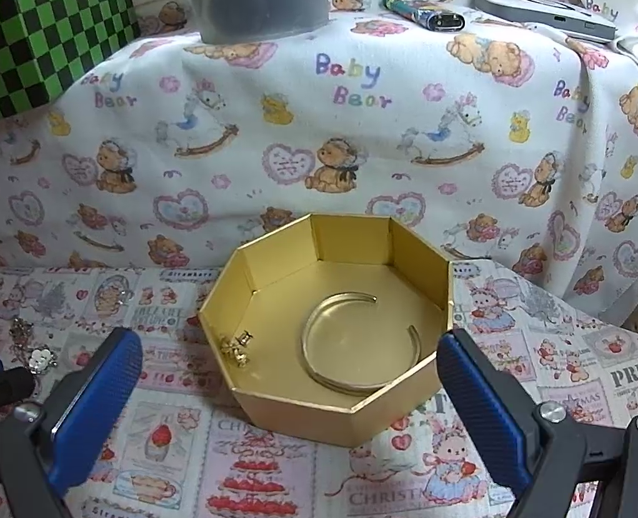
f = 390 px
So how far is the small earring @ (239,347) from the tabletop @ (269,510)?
roughly 9.1 cm
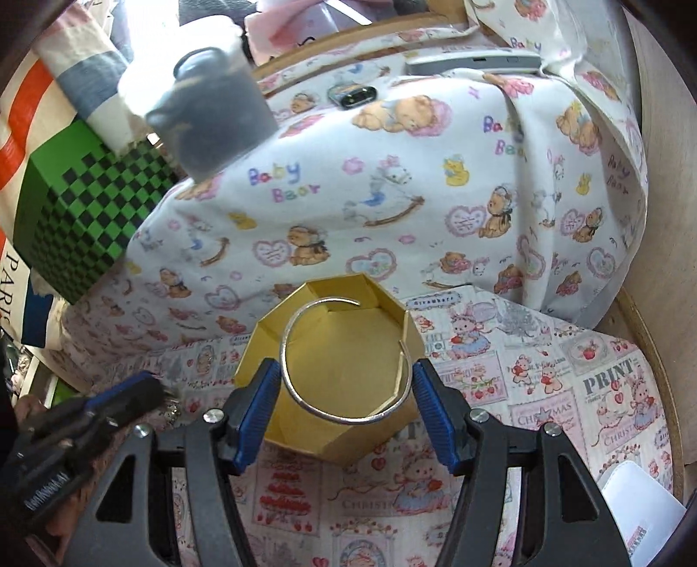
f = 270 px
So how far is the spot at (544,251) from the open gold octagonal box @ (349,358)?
roughly 15.5 cm
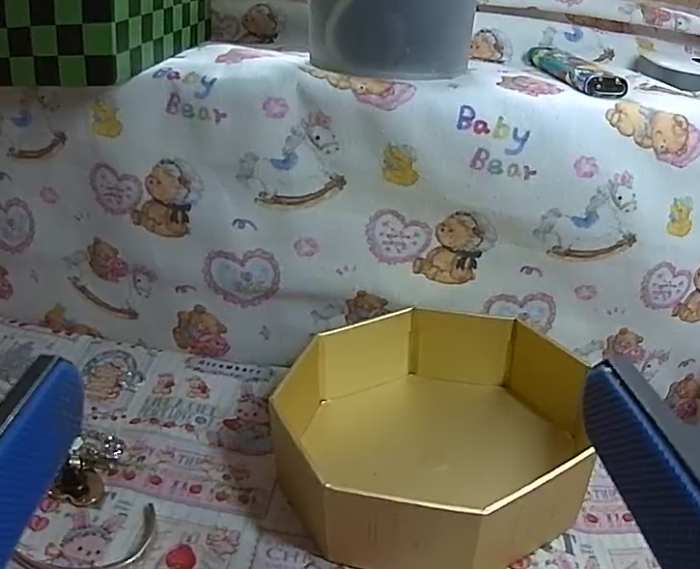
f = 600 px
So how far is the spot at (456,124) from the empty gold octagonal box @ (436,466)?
roughly 13.9 cm
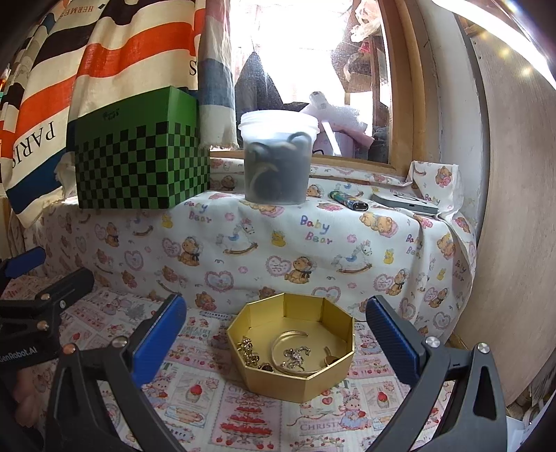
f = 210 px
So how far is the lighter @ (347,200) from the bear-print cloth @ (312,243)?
roughly 7.4 cm
